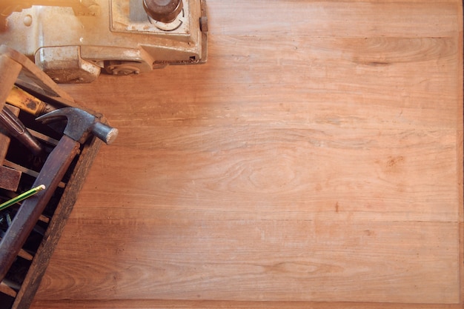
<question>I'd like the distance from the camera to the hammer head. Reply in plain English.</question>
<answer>Looks like 3.5 ft.</answer>
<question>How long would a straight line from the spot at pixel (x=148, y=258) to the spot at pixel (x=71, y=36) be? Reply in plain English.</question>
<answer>1.3 ft</answer>
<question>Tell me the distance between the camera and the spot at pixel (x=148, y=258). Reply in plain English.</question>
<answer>Approximately 3.9 ft.</answer>
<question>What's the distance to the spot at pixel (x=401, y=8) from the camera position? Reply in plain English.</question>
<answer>Somewhere near 4.0 ft.</answer>
